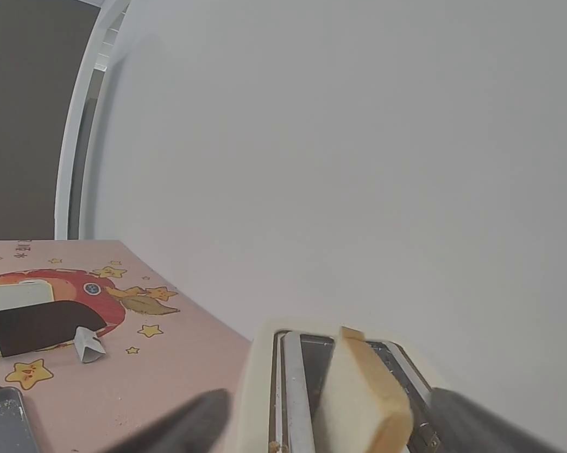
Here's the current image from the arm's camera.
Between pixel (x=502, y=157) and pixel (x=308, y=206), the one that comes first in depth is pixel (x=502, y=157).
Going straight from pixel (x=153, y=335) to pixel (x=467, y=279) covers 46 cm.
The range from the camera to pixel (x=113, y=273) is 65 cm.
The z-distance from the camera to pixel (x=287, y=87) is 44 cm.
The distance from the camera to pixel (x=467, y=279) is 25 cm.
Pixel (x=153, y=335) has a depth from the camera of 43 cm.
